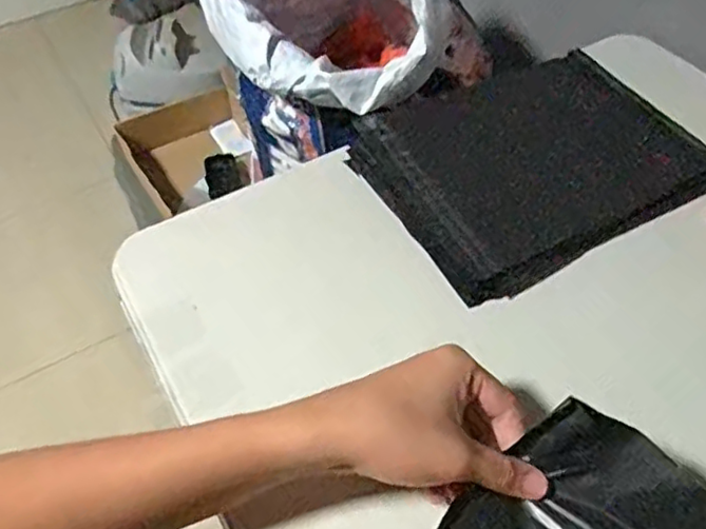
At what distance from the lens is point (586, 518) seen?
360 mm

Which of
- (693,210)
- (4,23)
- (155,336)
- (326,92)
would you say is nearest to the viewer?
(155,336)

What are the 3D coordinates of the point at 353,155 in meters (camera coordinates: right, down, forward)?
(0.000, -0.097, 0.589)

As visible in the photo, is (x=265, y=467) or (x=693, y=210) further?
(x=693, y=210)

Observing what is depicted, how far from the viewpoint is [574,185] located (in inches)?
21.17

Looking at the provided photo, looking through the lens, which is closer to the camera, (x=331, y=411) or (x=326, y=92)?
(x=331, y=411)

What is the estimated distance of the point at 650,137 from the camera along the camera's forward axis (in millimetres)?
556

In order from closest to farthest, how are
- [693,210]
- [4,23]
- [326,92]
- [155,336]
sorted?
[155,336] → [693,210] → [326,92] → [4,23]

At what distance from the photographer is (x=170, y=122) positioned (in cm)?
117.7

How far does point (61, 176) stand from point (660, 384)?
5.477 feet

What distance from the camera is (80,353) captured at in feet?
4.70

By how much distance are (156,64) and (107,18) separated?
114.3cm

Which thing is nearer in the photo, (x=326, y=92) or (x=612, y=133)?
(x=612, y=133)

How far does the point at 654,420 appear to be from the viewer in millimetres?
498

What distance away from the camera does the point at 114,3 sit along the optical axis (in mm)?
2396

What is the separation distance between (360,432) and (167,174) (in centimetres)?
95.5

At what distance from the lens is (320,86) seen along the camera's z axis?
2.030 feet

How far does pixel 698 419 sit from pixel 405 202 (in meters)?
0.28

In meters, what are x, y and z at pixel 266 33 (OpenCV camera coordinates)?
(-0.081, -0.219, 0.631)

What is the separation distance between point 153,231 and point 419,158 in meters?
0.23

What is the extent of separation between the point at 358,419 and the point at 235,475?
6.9cm

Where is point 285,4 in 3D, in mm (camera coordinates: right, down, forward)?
(-86, -334, 857)

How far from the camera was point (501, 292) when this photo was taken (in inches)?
19.28
